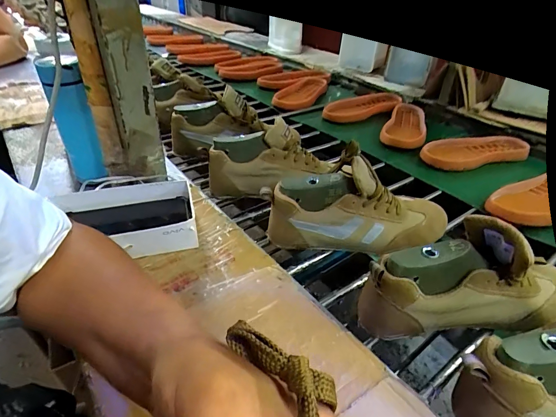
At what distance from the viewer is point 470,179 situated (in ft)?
2.635

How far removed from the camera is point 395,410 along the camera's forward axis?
305mm

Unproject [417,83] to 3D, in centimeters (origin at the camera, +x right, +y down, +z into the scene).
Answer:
(50.4, -45.1, 122.6)

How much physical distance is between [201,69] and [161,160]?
32.06 inches

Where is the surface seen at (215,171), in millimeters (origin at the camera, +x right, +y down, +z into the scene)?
(-112, -66, 606)

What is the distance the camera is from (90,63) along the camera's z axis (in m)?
0.440

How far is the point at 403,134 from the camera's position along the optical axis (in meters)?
0.927

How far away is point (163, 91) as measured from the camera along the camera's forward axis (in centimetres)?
80.9

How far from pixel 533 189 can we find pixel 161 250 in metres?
0.732

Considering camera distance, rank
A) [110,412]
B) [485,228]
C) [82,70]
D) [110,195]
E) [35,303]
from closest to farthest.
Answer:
[35,303]
[110,412]
[485,228]
[82,70]
[110,195]

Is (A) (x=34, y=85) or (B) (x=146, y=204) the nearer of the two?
(B) (x=146, y=204)

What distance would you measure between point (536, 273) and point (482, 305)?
0.110 m

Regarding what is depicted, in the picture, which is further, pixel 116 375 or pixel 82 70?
pixel 82 70

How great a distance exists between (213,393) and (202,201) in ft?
1.458

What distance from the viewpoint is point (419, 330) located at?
1.263 ft

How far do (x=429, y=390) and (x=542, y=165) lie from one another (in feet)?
2.522

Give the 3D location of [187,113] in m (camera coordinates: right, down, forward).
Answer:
(-0.185, -0.194, 0.695)

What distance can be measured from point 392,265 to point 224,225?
25.3cm

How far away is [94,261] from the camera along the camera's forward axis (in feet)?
0.905

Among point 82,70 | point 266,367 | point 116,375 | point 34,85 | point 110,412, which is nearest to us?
point 266,367

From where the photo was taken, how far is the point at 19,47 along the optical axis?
3.585 ft

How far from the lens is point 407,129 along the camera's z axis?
96.1 centimetres

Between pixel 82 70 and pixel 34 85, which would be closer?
pixel 82 70
